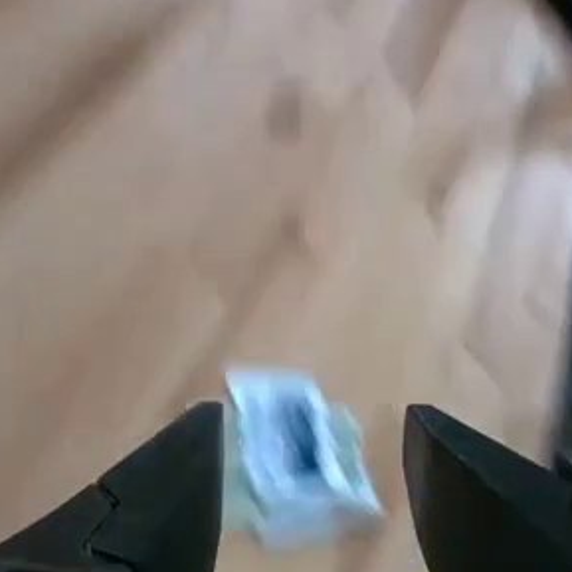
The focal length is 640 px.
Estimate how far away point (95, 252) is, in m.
0.23
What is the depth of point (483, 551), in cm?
7.4
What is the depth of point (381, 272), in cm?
33.5
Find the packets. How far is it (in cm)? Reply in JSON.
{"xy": [297, 462], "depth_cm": 26.0}
